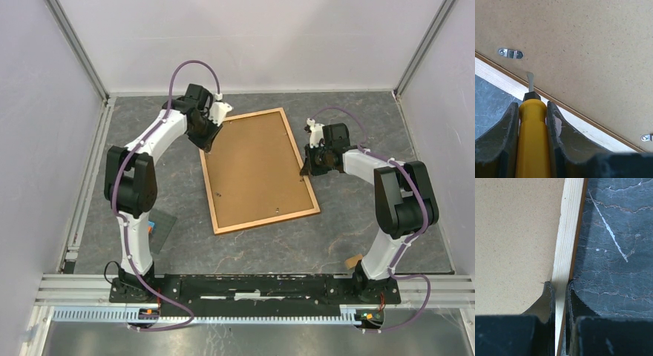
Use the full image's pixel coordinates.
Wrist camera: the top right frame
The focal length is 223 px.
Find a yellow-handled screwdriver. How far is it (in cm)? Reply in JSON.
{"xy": [533, 150], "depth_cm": 9.7}
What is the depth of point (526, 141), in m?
0.10
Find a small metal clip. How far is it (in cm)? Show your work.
Pixel: (510, 53)
Opposite edges: (497, 51), (523, 56)
Span in pixels = sqrt((523 - 497)^2 + (56 - 51)^2) = 26 px
Real span ≈ 2.3 cm
Distance = focal length * real span / span in pixels = 223 * 2.3 / 26 = 19.7 cm
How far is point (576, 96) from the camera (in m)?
0.22
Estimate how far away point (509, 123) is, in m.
0.10
